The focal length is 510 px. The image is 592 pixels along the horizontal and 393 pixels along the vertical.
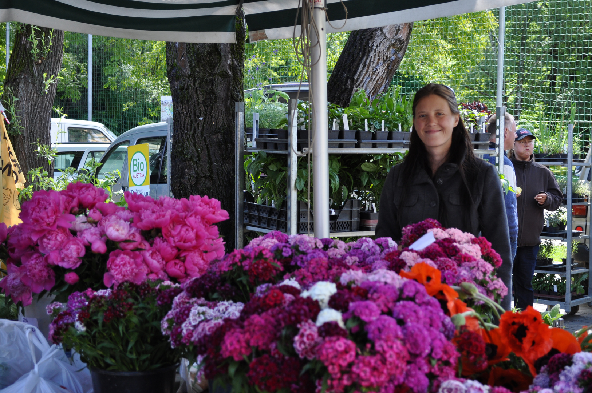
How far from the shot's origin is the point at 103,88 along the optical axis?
22.1 m

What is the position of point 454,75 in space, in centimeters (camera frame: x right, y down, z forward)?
(393, -300, 1266)

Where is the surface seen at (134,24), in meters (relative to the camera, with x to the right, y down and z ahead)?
(-0.90, -0.96, 2.83)

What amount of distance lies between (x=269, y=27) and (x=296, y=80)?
8704 mm

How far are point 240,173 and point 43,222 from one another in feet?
7.65

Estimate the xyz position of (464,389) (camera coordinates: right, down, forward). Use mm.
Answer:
(288, 329, 870)

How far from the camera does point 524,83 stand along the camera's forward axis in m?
14.9

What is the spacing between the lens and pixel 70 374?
1.56m

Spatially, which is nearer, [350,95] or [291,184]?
[291,184]

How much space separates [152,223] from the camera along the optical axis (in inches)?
63.3

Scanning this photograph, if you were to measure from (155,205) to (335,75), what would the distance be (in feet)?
11.6

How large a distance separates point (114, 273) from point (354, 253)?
71cm

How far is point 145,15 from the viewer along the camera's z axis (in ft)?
9.25

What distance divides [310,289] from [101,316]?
596mm

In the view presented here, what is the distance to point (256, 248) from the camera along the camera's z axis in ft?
4.34

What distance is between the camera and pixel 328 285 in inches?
39.0

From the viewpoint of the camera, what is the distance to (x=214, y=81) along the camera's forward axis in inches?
156

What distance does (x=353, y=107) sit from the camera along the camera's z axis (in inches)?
152

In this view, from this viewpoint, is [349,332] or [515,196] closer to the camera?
[349,332]

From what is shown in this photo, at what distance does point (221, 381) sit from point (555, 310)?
3538mm

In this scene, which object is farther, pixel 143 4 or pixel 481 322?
pixel 143 4

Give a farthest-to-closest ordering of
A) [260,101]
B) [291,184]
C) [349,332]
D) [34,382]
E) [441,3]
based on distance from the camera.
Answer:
[260,101] → [291,184] → [441,3] → [34,382] → [349,332]

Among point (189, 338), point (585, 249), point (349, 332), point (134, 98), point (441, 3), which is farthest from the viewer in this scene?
point (134, 98)
